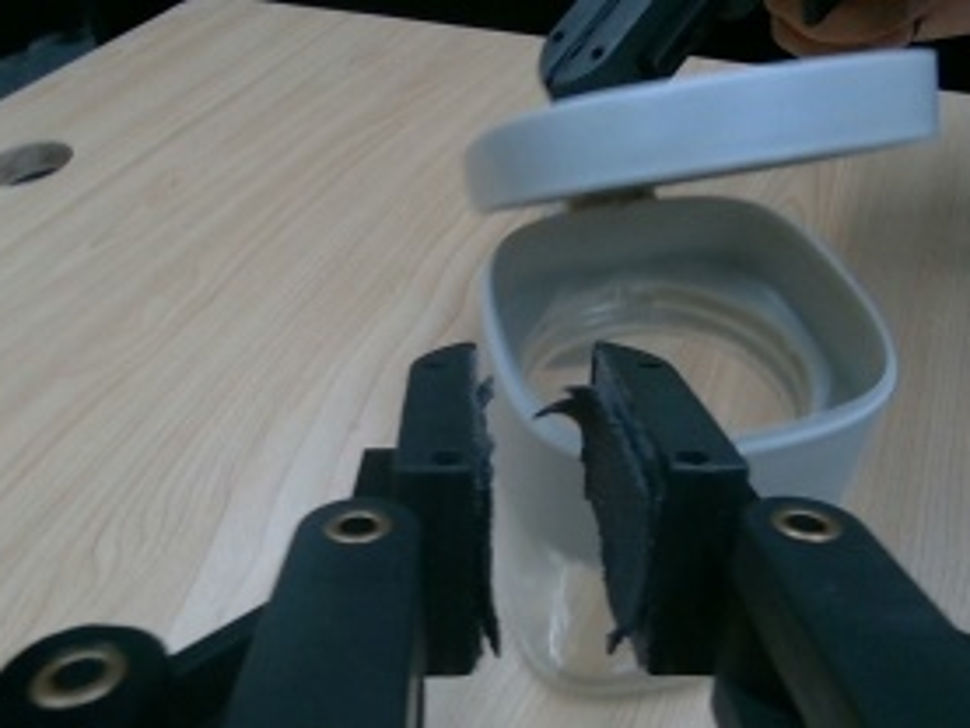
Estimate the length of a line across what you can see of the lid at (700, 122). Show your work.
Physical span: about 1.7 cm
Endpoints: (693, 79), (709, 172)
Span in pixels = sqrt((709 - 693)^2 + (172 - 79)^2) = 94 px
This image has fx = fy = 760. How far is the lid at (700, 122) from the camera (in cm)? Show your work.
Depth = focal length * physical span / span in pixels = 760 * 1.7 / 94 = 13.7 cm
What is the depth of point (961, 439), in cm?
26.2
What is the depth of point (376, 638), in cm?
6.1
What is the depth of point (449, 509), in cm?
8.1
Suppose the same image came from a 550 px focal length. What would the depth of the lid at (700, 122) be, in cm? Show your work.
Depth = focal length * physical span / span in pixels = 550 * 1.7 / 94 = 9.9 cm
